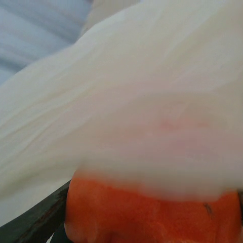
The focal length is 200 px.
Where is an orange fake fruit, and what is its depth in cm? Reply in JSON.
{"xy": [153, 217], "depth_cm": 6.5}
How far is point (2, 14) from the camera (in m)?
0.39
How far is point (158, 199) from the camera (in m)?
0.07
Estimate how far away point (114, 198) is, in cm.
7.0
